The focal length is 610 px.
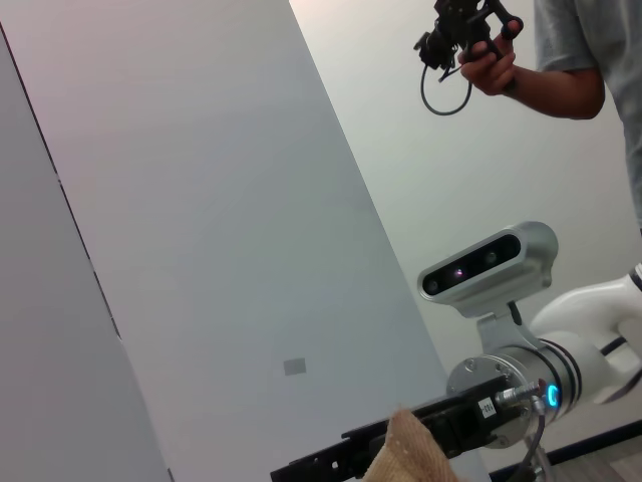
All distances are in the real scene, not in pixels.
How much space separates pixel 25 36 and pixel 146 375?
490 millimetres

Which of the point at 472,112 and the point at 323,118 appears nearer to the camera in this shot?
the point at 323,118

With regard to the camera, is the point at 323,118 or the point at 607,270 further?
the point at 607,270

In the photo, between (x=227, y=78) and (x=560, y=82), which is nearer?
(x=227, y=78)

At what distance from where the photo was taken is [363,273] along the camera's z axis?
89.4 cm

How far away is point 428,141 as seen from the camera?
7.810 feet

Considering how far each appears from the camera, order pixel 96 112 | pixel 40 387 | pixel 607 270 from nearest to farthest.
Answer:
pixel 40 387, pixel 96 112, pixel 607 270

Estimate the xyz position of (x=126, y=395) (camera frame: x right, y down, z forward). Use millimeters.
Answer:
(-243, 196, 797)

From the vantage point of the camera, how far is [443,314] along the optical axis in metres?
2.409

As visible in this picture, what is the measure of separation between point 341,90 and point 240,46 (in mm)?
1669

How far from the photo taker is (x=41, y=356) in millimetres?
702

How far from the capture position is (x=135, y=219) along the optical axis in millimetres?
841

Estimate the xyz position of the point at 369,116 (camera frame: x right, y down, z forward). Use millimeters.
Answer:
(224, -514, 2481)

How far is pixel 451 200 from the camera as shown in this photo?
236.0 centimetres

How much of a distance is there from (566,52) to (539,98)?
92mm

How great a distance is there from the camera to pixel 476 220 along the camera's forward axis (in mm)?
2324

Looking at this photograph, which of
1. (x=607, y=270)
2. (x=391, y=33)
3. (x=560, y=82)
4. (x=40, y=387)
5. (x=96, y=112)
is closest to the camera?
(x=40, y=387)

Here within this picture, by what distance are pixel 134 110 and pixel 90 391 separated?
38.3cm

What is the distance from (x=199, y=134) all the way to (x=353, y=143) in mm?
1697

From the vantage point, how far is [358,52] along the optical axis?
97.76 inches

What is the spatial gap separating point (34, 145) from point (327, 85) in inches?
73.37

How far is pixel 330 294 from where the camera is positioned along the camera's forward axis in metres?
0.879

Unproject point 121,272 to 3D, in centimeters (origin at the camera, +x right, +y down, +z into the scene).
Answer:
(-25.9, 3.9, 82.8)
